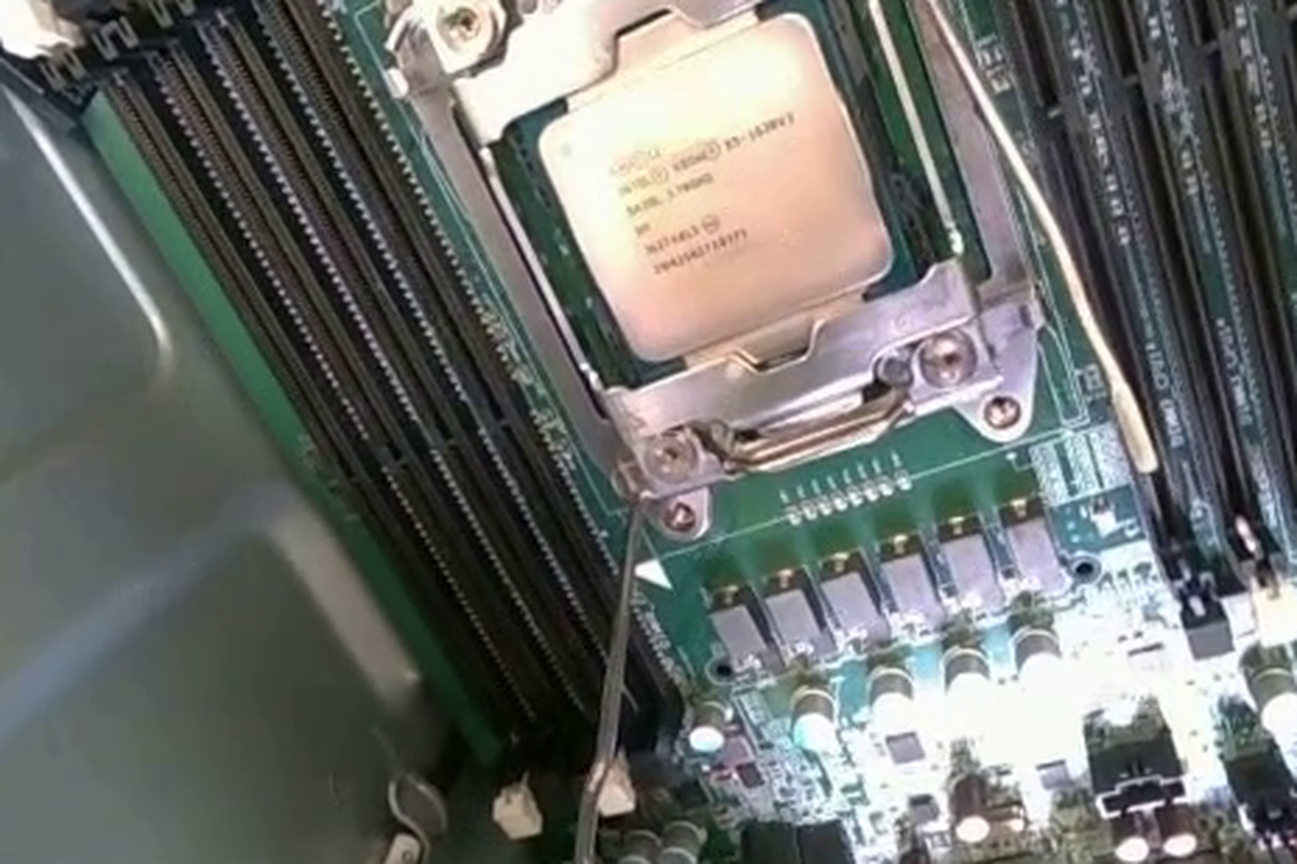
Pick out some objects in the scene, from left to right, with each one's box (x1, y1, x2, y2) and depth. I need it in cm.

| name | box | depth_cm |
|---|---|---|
| black PCIe slot | [109, 78, 537, 724] | 18.4 |
| white plastic connector | [492, 777, 542, 842] | 20.7 |
| cylindrical capacitor | [688, 699, 730, 755] | 20.5 |
| cylindrical capacitor | [791, 685, 839, 755] | 20.0 |
| cylindrical capacitor | [867, 665, 914, 735] | 19.5 |
| cylindrical capacitor | [950, 772, 992, 844] | 20.7 |
| cylindrical capacitor | [1110, 811, 1152, 864] | 19.7 |
| cylindrical capacitor | [1154, 802, 1199, 858] | 19.7 |

